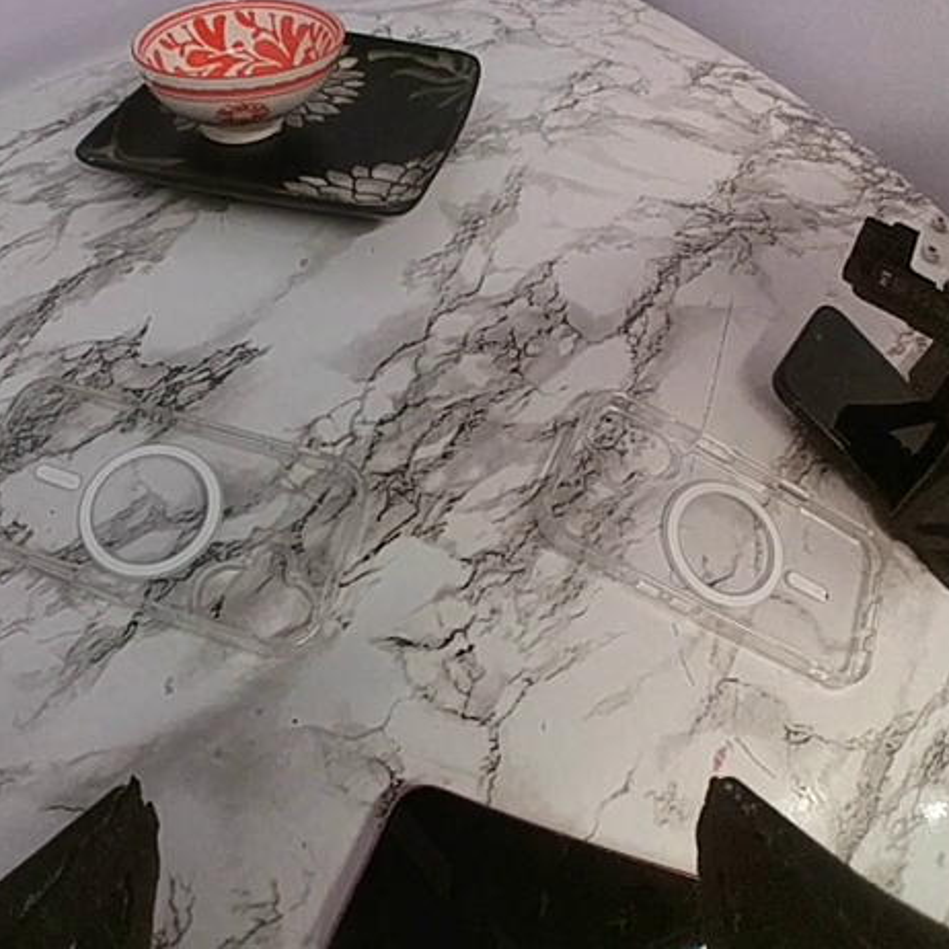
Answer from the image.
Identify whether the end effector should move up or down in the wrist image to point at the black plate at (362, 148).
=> up
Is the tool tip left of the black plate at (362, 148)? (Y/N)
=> N
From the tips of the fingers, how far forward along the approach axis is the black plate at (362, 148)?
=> around 0.334 m
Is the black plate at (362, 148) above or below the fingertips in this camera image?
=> above
